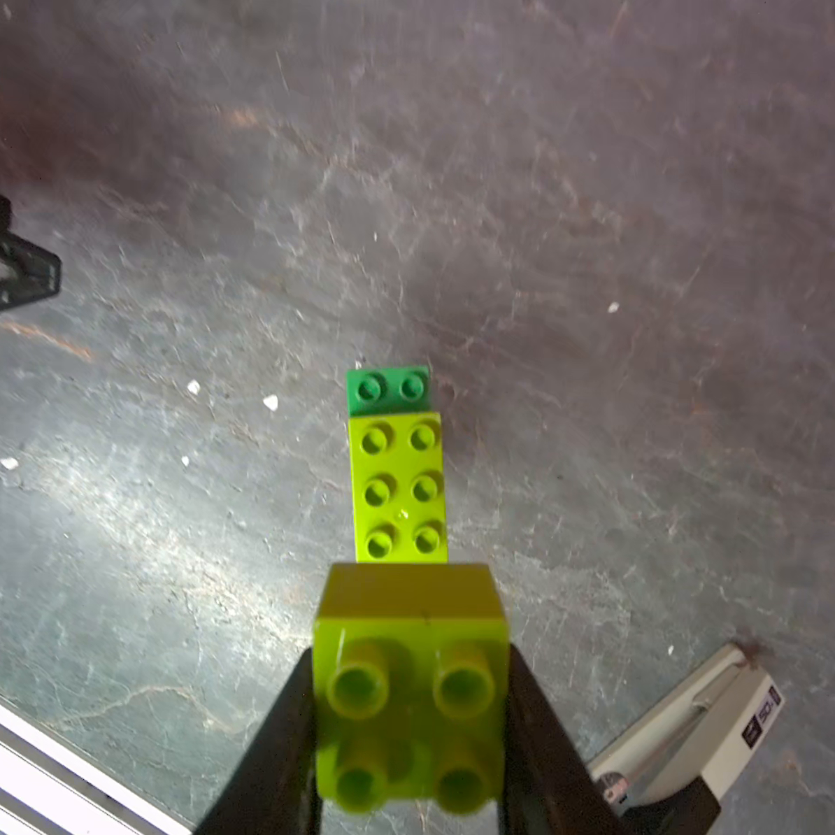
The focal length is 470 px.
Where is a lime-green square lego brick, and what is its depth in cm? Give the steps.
Pixel: (398, 441)
Endpoints: (352, 492), (444, 486)
Apparent span = √((444 - 352)² + (492 - 486)²) = 92 px
Real span ≈ 3.1 cm
Depth = focal length · real span / apparent span = 470 · 3.1 / 92 = 15.8 cm
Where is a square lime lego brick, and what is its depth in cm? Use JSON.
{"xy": [412, 624], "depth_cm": 8.3}
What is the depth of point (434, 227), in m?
0.314
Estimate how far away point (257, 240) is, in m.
0.301
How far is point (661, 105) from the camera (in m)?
0.332
